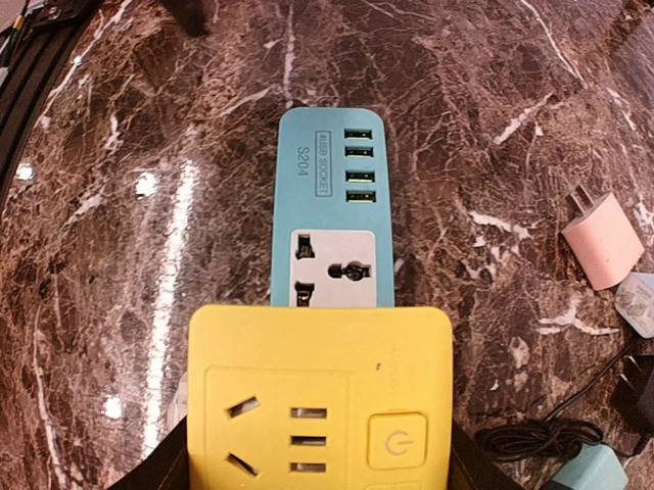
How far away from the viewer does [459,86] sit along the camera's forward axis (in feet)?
0.656

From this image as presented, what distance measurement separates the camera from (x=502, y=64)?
0.684ft

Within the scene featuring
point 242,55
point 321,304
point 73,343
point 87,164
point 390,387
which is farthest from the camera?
point 242,55

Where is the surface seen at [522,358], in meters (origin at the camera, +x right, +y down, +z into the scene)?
(0.108, 0.059, 0.157)

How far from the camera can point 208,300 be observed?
16.2 centimetres

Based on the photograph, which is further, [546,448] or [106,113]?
[106,113]

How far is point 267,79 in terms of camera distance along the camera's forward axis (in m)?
0.197

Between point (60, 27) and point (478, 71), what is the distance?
0.356 m

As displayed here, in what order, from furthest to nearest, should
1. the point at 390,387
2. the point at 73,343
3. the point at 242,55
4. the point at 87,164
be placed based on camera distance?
1. the point at 242,55
2. the point at 87,164
3. the point at 73,343
4. the point at 390,387

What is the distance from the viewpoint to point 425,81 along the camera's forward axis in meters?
0.200

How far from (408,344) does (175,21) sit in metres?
0.270

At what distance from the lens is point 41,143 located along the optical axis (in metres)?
0.186

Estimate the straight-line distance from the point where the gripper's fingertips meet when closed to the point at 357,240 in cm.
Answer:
7.2

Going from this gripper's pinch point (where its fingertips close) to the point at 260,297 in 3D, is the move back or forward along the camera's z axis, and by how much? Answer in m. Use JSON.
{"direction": "forward", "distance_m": 0.070}

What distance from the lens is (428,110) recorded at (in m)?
0.193

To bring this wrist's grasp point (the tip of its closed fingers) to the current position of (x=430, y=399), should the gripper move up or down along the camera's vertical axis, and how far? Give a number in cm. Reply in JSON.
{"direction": "up", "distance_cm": 1.9}

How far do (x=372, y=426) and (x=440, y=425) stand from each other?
1.5cm

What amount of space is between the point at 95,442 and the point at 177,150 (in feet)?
0.554

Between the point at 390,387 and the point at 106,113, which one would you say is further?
the point at 106,113

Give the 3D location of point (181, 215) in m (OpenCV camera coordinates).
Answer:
(-0.071, -0.016, 0.173)

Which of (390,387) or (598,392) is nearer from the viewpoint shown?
(390,387)

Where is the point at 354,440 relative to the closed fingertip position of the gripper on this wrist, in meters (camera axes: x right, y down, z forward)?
(0.007, -0.011, -0.028)

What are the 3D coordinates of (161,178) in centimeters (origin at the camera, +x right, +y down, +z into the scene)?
(-8.6, -3.8, 17.9)

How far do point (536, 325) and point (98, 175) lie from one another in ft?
0.869

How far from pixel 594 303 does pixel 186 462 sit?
0.726 feet

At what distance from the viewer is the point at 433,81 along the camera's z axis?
200 mm

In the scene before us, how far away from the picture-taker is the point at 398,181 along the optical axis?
180 millimetres
